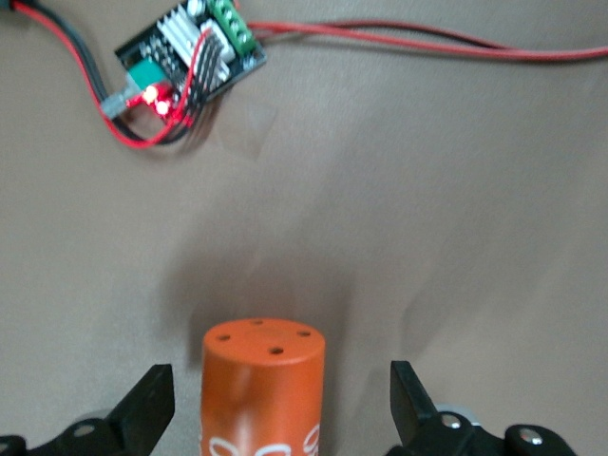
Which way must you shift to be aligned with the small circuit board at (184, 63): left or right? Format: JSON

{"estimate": "left"}

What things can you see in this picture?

A circuit board, wires, an orange cylinder and black gripper jaws.

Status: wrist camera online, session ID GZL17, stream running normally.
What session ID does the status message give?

GZL17

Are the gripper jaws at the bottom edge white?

No, they are black.

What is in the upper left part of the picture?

A small circuit board with wires attached.

